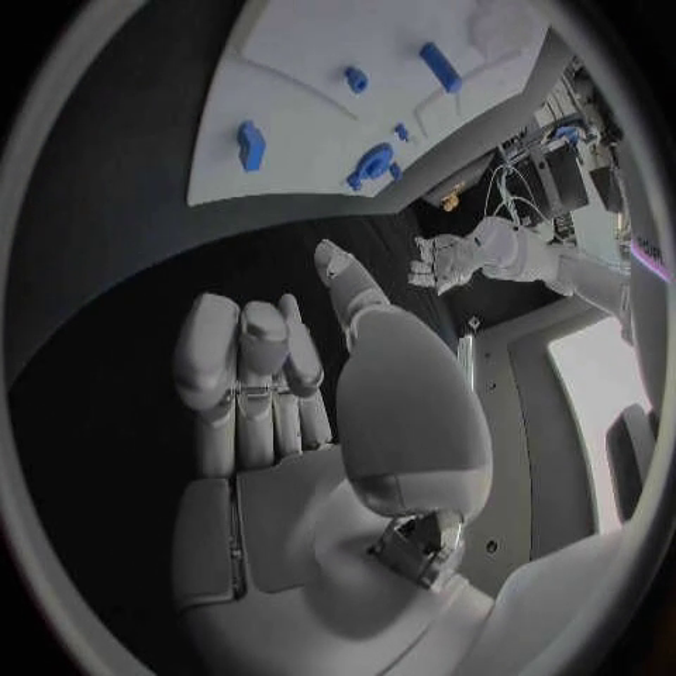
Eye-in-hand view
How far does the point at (249, 200) lie from the point of view of this shot? (Unit: centimeters) Round it. Number only.
=> 19
Give an estimate of the distance between the point at (272, 130) and the point at (227, 213). (Unit: centimeters) Round it. Number only.
=> 10
the depth at the point at (193, 218)? (Unit: centimeters) Round it. Number only.
=> 15
Depth-wise, how much farther is the point at (500, 286) than the point at (272, 130)? (Unit: centimeters) Round it. Number only.
=> 190
Estimate the camera's range to the point at (227, 213). (Unit: centimeters) Round it. Number only.
=> 18
the depth at the point at (462, 176)? (Unit: centimeters) Round it. Number only.
=> 106
